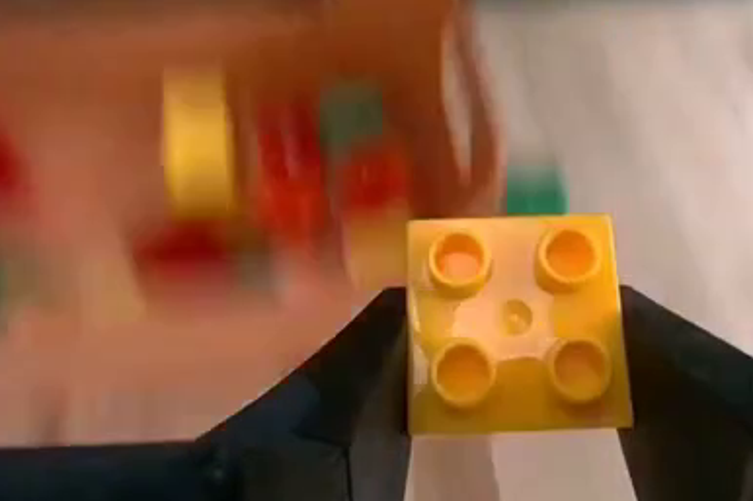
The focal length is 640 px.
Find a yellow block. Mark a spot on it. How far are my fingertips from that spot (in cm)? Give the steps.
Where the fingertips would meet: pixel (518, 314), depth ≈ 10.9 cm
Yellow block: pixel (512, 279), depth ≈ 9.4 cm
Ahead = object depth − fingertip depth = 9.4 − 10.9 = -1.5 cm
Right of the fingertips ≈ -0.2 cm
Down from the fingertips ≈ -0.8 cm
Distance = √(ahead² + right² + down²) = √((-1.5)² + (-0.2)² + (-0.8)²) = 1.7 cm
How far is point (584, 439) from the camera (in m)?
0.276
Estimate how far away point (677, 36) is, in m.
0.421
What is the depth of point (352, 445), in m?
0.061
